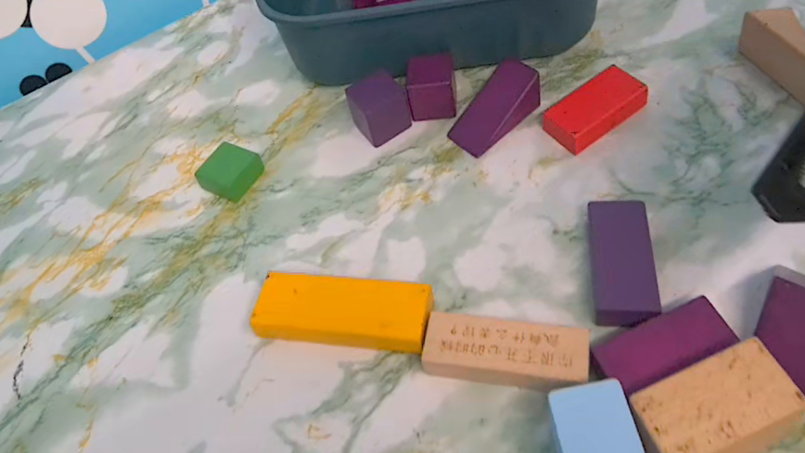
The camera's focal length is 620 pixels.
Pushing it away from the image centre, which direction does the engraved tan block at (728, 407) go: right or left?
right
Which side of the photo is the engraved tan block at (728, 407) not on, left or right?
left
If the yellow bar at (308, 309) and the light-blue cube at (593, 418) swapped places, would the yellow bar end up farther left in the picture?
no
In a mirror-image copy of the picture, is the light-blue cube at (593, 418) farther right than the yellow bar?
no
